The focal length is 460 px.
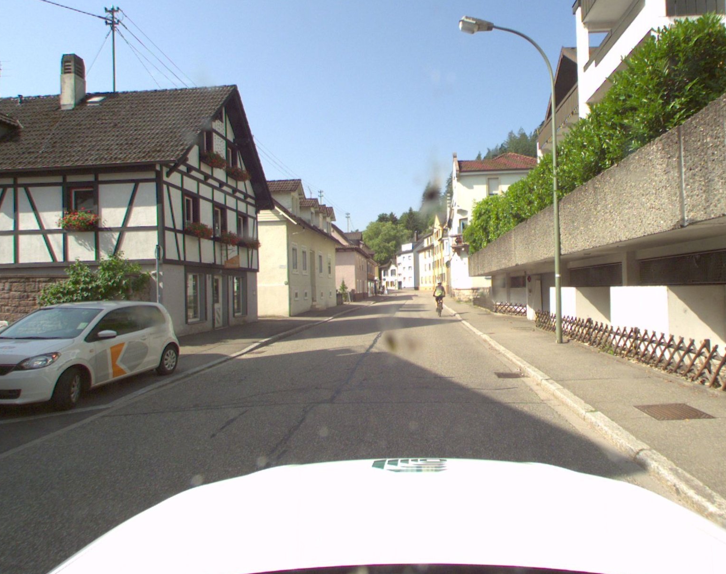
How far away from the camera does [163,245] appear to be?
14.3 metres

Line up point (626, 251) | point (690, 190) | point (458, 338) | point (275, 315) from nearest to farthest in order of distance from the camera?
point (690, 190) → point (626, 251) → point (458, 338) → point (275, 315)

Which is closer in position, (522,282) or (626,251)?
(626,251)

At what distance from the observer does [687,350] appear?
19.5 feet

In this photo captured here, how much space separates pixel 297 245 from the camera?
90.3ft

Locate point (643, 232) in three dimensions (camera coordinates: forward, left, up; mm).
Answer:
(6606, -4272, 817)

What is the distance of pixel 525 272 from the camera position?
20.3 m

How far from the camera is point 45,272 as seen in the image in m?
14.9

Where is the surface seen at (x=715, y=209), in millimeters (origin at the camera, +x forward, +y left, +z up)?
(4922, -4054, 877)

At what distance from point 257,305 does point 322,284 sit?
11.9m

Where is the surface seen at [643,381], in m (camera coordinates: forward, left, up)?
(6.24, -4.02, -1.33)

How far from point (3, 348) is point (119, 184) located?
882 centimetres

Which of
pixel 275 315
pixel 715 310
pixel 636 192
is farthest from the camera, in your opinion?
pixel 275 315

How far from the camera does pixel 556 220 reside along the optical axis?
10603 mm

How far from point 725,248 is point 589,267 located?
6.22 meters

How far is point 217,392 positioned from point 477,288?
1293 inches

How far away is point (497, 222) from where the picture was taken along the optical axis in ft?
66.8

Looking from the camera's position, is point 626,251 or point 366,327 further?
point 366,327

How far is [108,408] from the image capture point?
709cm

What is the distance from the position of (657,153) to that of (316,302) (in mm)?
26490

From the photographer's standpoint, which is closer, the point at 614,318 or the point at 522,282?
the point at 614,318

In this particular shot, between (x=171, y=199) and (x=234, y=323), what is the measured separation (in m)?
6.16

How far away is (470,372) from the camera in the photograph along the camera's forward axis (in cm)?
801
